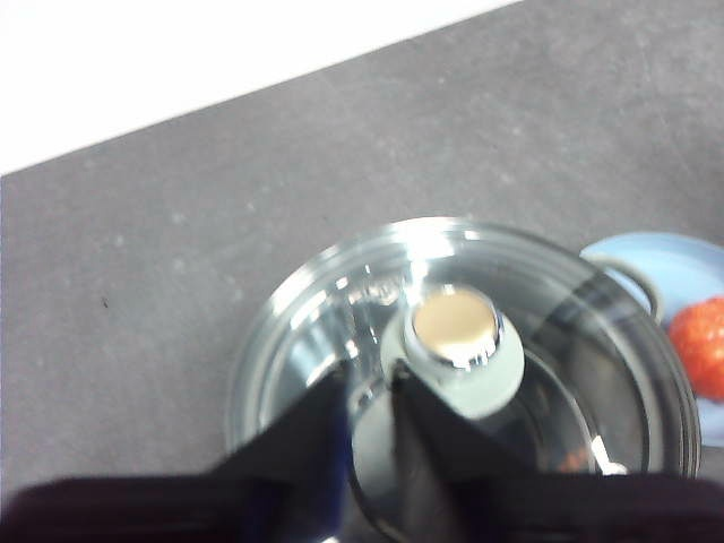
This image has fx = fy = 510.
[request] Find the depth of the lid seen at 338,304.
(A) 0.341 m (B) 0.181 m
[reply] A
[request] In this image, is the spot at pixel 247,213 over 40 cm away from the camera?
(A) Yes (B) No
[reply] A
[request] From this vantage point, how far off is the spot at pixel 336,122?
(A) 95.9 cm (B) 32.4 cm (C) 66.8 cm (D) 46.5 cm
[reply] C
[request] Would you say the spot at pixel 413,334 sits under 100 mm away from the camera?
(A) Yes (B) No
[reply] B
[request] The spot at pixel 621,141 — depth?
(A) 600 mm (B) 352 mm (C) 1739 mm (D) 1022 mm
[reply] A
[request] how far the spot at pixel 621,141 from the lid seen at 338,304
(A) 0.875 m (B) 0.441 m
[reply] B
